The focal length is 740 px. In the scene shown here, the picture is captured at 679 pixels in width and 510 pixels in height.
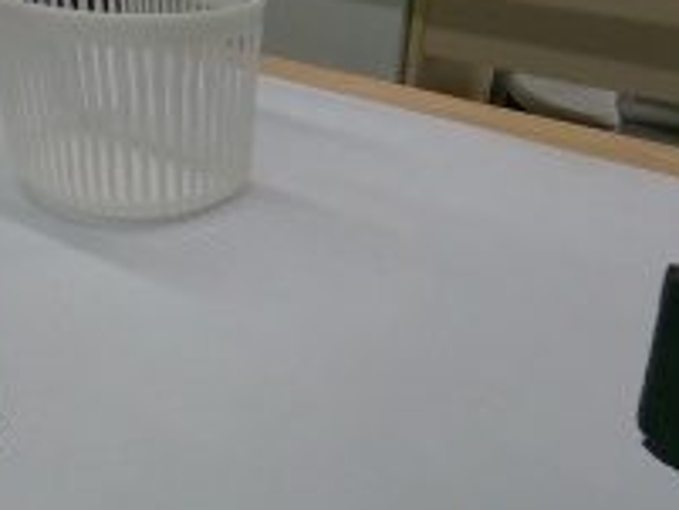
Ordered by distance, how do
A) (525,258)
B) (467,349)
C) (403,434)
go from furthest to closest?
(525,258) > (467,349) > (403,434)

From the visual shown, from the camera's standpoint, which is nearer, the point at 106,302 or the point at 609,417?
the point at 609,417

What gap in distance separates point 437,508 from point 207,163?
0.18 meters

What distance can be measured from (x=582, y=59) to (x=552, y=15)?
0.324 feet

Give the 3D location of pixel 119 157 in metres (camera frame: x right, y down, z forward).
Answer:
(-0.094, -0.042, 0.305)

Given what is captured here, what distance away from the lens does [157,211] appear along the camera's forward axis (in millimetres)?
322

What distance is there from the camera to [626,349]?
273 mm

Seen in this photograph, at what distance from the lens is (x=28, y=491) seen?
19.7cm

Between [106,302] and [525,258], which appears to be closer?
[106,302]

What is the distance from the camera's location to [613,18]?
4.443 ft

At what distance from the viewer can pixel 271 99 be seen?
469mm

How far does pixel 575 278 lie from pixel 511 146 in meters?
0.13

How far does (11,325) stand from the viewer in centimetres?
25.7

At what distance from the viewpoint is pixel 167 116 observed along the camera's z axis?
0.981 feet

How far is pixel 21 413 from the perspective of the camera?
220 mm

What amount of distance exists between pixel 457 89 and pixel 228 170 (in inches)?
60.16

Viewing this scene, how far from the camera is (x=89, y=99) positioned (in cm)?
28.8

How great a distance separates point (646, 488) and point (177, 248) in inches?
7.60

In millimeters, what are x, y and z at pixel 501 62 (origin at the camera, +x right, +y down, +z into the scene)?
(312, -379, 1488)

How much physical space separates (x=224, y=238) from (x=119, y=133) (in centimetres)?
6.4

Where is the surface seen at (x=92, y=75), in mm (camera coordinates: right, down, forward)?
(-98, -71, 282)

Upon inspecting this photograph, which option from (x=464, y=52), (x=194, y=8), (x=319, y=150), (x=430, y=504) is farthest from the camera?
(x=464, y=52)

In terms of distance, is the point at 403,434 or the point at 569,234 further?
the point at 569,234
